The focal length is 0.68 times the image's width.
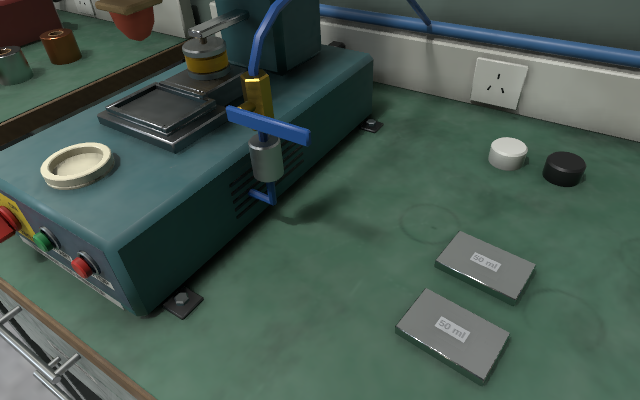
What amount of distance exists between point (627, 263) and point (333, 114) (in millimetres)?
407

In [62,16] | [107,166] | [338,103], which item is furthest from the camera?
[62,16]

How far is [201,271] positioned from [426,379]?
0.883 ft

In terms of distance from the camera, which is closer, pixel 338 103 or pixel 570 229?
pixel 570 229

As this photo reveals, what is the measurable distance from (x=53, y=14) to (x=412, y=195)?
3.548 feet

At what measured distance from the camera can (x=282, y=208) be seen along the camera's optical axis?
1.928 ft

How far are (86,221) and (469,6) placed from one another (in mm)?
668

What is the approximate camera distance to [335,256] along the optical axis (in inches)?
20.36

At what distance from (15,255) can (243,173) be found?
303 millimetres

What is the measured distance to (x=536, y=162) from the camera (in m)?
0.641

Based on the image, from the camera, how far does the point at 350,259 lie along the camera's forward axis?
0.512 metres

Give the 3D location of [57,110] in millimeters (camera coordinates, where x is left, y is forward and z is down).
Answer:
(526, 887, -179)

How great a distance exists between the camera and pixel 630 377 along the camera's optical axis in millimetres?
390

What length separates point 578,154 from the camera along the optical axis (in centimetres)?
65.1

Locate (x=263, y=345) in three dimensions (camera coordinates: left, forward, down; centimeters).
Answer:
(5.5, 43.1, 14.2)

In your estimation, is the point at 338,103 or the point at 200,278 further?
the point at 338,103

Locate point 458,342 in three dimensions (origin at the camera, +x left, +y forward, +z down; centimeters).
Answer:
(-12.9, 41.1, 13.2)

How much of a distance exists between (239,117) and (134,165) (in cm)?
15.4

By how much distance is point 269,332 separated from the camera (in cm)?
44.2

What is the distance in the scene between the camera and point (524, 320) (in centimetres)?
43.9

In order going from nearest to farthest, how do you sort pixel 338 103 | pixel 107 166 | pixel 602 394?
pixel 602 394
pixel 107 166
pixel 338 103

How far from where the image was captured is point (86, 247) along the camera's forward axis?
1.358 ft
